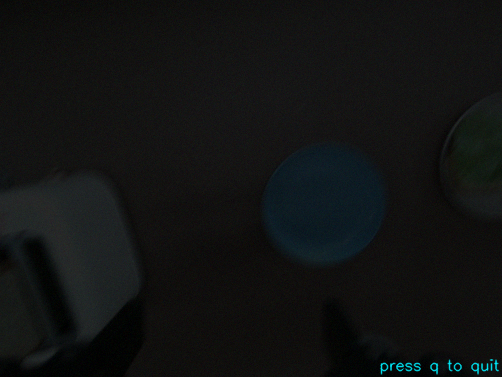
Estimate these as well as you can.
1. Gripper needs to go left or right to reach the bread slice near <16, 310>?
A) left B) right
A
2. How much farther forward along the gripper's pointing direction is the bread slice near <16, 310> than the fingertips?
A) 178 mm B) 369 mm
A
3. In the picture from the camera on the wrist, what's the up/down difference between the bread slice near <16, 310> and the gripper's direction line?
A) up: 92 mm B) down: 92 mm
B
